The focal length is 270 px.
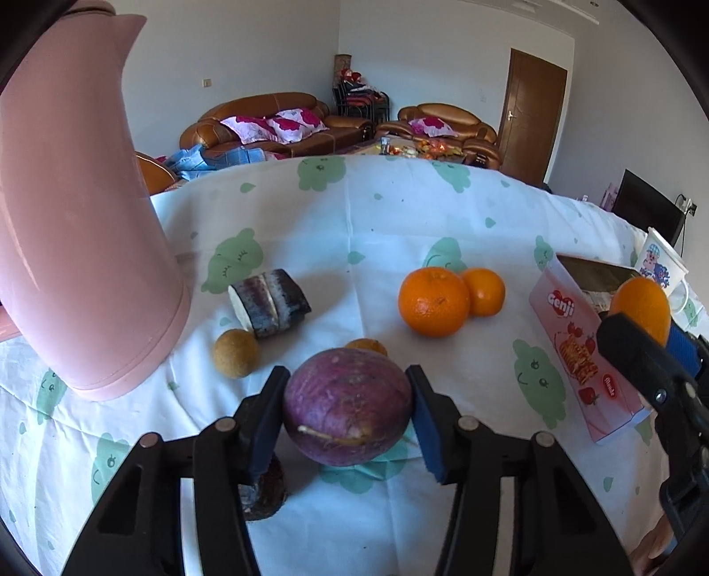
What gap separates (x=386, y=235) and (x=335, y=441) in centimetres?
18.0

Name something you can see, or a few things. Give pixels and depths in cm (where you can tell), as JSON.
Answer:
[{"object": "dark fruit", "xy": [266, 492], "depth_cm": 8.5}, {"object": "held orange", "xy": [642, 306]}, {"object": "small brown fruit", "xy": [235, 352], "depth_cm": 13.1}, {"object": "round purple fruit", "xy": [348, 412], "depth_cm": 8.0}, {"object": "tall pink kettle", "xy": [79, 247]}]

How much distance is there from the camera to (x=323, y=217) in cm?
21.9

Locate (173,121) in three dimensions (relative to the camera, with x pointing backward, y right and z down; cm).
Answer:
(-159.4, -150.9, -158.3)

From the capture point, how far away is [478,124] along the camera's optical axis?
275.6 cm

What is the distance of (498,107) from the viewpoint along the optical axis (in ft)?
8.863

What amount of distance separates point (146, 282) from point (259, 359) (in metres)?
0.085

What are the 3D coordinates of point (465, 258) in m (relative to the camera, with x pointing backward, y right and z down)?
(-0.225, 0.107, -0.040)

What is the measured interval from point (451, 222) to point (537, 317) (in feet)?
0.390

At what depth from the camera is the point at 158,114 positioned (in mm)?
1432

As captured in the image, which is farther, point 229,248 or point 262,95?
point 262,95

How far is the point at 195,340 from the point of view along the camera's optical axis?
158mm

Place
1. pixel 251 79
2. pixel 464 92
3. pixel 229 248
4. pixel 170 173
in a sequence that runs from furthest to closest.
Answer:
1. pixel 464 92
2. pixel 251 79
3. pixel 170 173
4. pixel 229 248

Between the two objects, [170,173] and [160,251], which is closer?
[160,251]

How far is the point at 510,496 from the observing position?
0.094m

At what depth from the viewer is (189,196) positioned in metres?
0.213

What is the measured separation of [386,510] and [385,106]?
4.382 m

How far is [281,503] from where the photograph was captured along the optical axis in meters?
0.089
